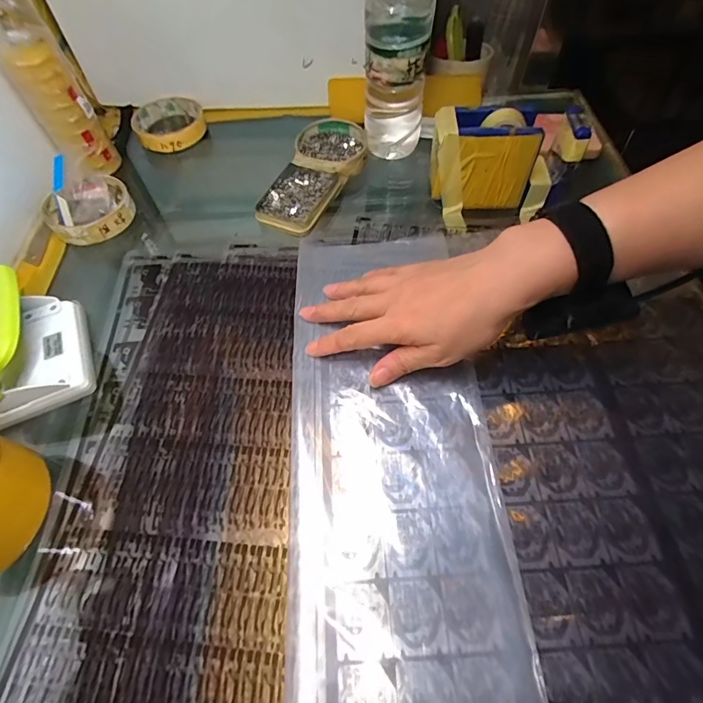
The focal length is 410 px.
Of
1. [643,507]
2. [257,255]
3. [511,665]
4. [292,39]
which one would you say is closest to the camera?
[511,665]

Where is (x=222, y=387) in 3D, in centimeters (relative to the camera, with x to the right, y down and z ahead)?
(-10.3, 2.8, 32.5)

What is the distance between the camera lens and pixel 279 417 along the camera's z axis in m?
0.309

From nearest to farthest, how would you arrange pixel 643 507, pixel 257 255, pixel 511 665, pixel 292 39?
pixel 511 665, pixel 643 507, pixel 257 255, pixel 292 39

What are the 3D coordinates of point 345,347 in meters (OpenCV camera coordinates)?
(-0.005, -0.003, 0.314)

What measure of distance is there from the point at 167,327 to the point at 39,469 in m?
0.139

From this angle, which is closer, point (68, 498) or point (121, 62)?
point (68, 498)

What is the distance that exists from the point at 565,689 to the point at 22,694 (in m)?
0.302

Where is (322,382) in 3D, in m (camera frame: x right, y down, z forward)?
(-0.022, 0.024, 0.321)

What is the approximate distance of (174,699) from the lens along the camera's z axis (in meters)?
0.227

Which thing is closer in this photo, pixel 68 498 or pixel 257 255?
pixel 68 498

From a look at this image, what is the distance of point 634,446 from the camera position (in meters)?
0.290

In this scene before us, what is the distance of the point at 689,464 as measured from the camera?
28.2cm

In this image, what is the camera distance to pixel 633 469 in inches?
11.07

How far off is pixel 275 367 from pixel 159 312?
125 millimetres

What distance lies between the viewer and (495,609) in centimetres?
24.0

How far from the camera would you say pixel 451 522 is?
0.265 meters

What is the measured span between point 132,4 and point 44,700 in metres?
0.620

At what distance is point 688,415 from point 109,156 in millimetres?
613

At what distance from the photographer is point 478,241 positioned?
1.274 feet

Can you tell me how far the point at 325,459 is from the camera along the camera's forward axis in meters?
0.290

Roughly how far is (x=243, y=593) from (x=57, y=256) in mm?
376

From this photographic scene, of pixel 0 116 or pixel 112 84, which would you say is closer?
pixel 0 116
